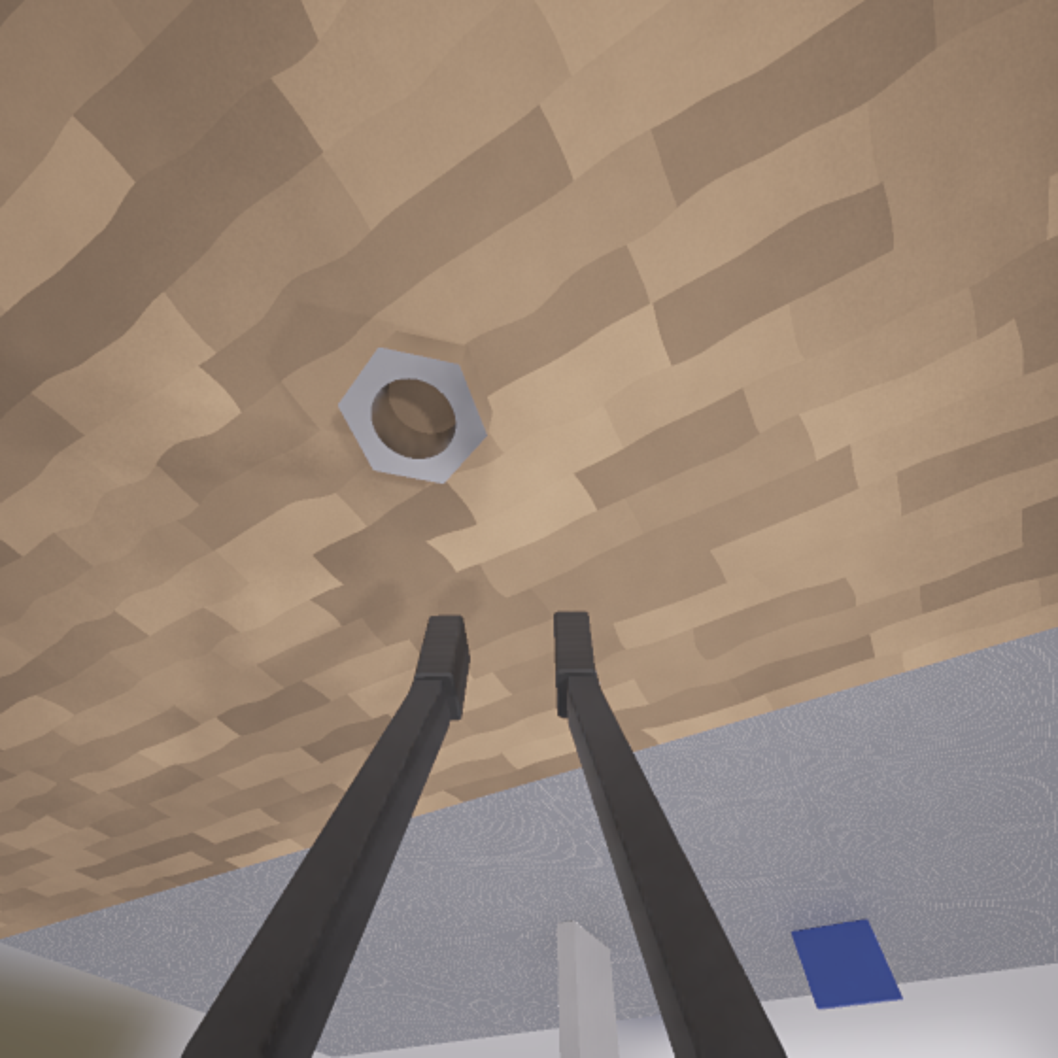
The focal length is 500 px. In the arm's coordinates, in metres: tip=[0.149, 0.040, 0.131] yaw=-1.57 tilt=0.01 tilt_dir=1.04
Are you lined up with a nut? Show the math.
Nut: pixel (397, 437)
Going straight down, the gripper lands at: (519, 507)
Gap right in the image ≈ -0.030 m
Gap up in the image ≈ 0.029 m
Image right, in the arm's axes = (cos(yaw), sin(yaw)) = (cos(-1.57), sin(-1.57)) = (0.001, -1.000)
Image up, in the arm's axes = (-sin(yaw), cos(yaw)) = (1.000, 0.001)
Move = gap right × image right + gap up × image up = -0.030 × (0.001, -1.000) + 0.029 × (1.000, 0.001) = (0.029, 0.030) m
Target = tip + move = (0.149, 0.040) + (0.029, 0.030) = (0.178, 0.070) m
Distance to move = √(0.029² + 0.030²) = 0.042 m
Lined up (within 0.02 m)? 0.042 ≥ 0.02, so no
